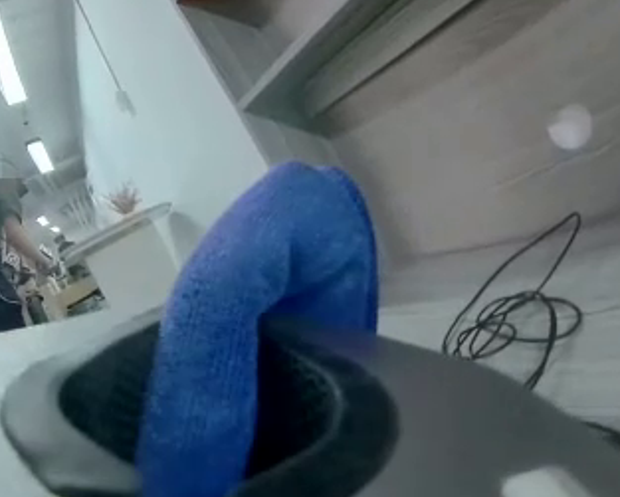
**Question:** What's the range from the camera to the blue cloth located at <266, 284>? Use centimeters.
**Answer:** roughly 8.8 centimeters

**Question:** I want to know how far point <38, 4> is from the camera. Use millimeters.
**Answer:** roughly 1046 millimeters

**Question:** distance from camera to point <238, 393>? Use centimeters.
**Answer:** roughly 8.0 centimeters

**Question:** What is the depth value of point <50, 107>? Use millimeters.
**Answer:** roughly 2238 millimeters

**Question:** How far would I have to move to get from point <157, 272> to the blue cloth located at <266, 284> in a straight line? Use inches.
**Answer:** roughly 40.8 inches

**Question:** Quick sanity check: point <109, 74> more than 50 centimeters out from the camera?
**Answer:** yep

